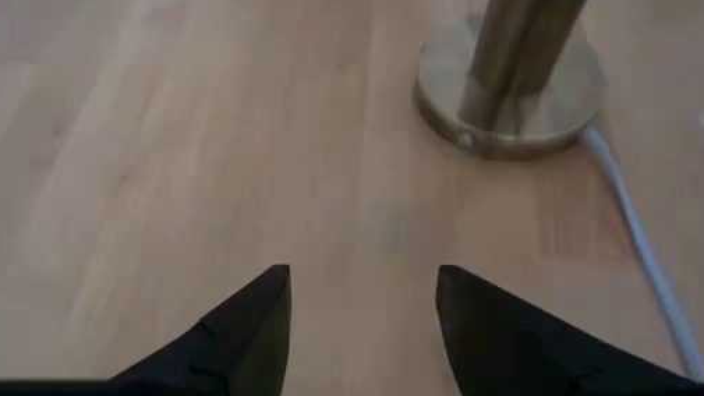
[request] What is the depth value of point 372,379? Use cm. No need to be exact. Don't use digits.
[reply] eighteen centimetres
[request] between point 322,227 and point 450,31 which is further from camera
[reply] point 450,31
[request] Compute the depth of point 619,94 in camera coordinates. Use cm. No need to be exact. Don't use digits.
[reply] twenty-six centimetres
